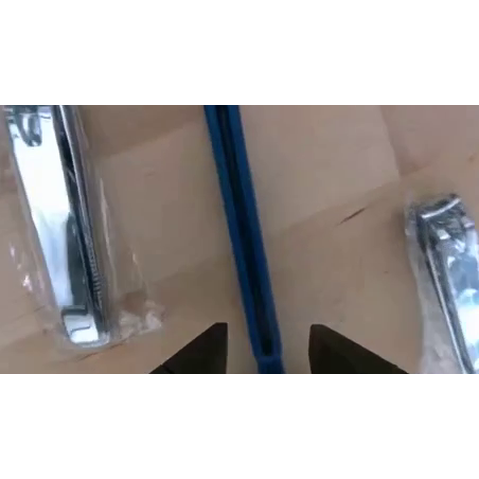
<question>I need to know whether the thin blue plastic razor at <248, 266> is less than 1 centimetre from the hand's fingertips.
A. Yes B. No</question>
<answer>B</answer>
